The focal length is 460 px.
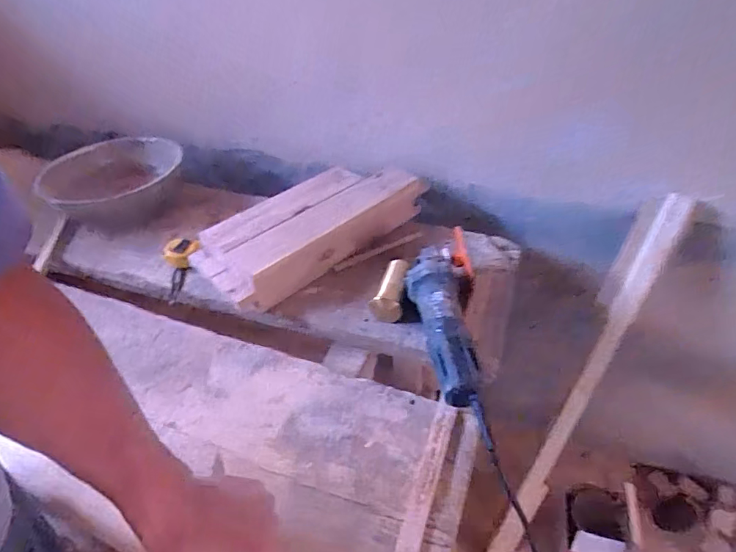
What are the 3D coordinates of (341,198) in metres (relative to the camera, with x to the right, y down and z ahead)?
(-0.047, -0.139, 0.823)

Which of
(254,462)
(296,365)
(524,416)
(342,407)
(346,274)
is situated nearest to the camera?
(254,462)

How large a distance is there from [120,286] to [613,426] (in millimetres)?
1239

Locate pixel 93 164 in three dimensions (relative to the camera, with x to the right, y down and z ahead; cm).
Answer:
(-64.9, -26.3, 108.8)

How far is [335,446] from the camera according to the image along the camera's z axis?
0.547 meters

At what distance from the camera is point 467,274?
2.390 ft

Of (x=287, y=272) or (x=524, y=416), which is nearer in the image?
(x=287, y=272)

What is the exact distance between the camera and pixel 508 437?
1.188m

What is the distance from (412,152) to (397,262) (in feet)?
1.106

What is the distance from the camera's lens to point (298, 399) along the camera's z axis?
1.965ft

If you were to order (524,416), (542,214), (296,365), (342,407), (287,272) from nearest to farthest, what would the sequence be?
(342,407), (296,365), (287,272), (542,214), (524,416)

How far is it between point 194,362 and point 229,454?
0.169 metres

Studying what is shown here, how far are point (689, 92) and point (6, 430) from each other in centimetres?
91.2

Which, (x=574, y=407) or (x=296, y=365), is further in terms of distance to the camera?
(x=574, y=407)

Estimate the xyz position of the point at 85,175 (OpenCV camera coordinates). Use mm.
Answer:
(-667, -237, 1086)

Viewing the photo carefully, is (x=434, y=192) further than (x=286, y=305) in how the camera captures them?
Yes

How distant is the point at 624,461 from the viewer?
1.217m

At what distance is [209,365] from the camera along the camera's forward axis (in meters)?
0.649

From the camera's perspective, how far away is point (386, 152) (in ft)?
3.290

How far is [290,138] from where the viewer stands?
1.123 metres

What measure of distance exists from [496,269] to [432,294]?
0.179m

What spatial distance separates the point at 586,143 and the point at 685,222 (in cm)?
20.6

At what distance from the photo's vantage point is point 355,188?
85.9cm
